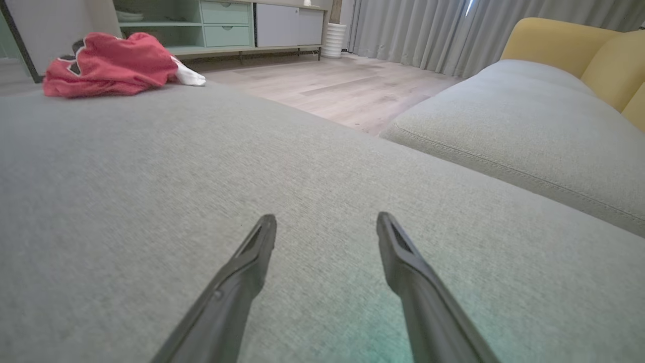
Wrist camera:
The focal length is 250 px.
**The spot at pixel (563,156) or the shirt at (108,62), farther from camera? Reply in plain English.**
Between the spot at pixel (563,156) and the shirt at (108,62), the more distant from the lens is the spot at pixel (563,156).

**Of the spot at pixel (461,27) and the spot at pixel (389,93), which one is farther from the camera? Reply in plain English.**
Depth comparison of the spot at pixel (389,93) and the spot at pixel (461,27): the farther is the spot at pixel (461,27).

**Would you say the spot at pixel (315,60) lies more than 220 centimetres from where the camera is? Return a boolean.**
true

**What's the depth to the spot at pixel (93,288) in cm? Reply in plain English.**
From the viewpoint of this photo, the spot at pixel (93,288) is 11.0 centimetres away.

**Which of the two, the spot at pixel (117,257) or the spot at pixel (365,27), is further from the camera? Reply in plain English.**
Of the spot at pixel (117,257) and the spot at pixel (365,27), the one with the larger depth is the spot at pixel (365,27).

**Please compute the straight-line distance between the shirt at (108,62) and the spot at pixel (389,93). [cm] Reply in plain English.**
The Euclidean distance from the shirt at (108,62) to the spot at pixel (389,93) measures 195.7 centimetres.

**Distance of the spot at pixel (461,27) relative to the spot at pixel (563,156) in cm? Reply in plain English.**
The actual distance between the spot at pixel (563,156) and the spot at pixel (461,27) is close to 326.2 centimetres.

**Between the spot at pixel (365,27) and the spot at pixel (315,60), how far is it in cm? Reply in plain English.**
The actual distance between the spot at pixel (315,60) and the spot at pixel (365,27) is close to 113.9 centimetres.

